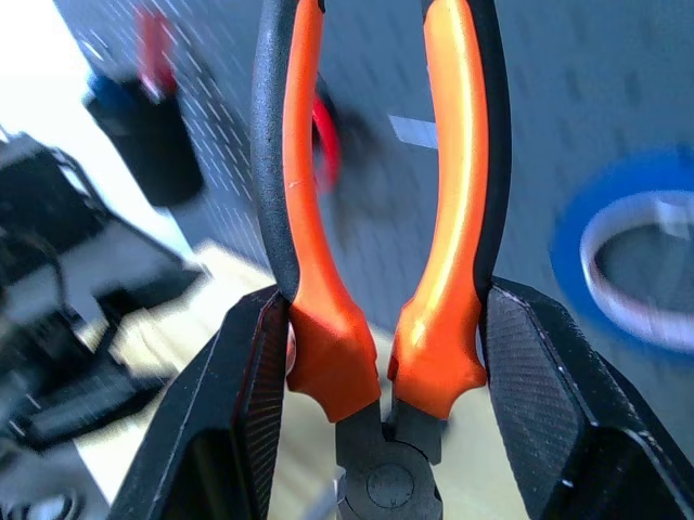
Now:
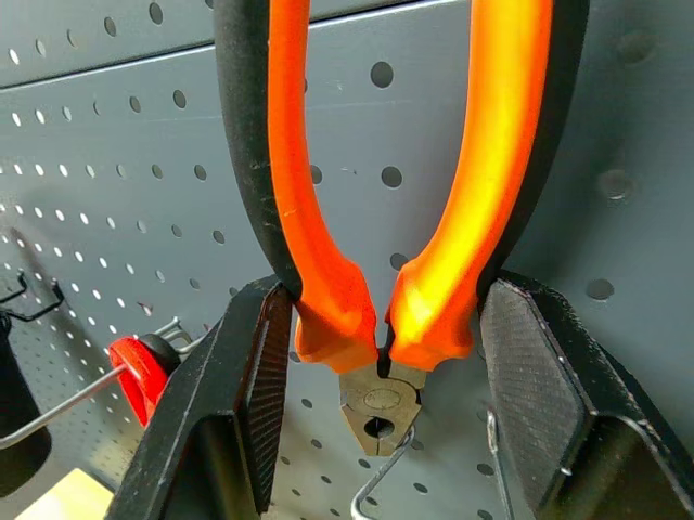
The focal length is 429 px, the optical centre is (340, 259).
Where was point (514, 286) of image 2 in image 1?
on the gripper
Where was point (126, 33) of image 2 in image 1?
out of view
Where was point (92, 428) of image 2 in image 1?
[228, 188]
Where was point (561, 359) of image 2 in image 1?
on the gripper
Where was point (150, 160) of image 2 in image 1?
out of view
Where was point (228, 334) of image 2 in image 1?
on the gripper
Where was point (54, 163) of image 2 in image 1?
out of view
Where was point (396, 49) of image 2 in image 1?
out of view
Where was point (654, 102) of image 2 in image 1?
out of view
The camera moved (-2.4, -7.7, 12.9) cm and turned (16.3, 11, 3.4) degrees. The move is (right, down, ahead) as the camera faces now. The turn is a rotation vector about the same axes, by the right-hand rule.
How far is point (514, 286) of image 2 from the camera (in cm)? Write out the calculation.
Same point in image 1: it moves with the camera, so can't triangulate
Depth by eye ≈ 7.9 cm
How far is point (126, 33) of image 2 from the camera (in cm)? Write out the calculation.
Same point in image 1: out of view, so can't triangulate
Depth by eye ≈ 13.3 cm
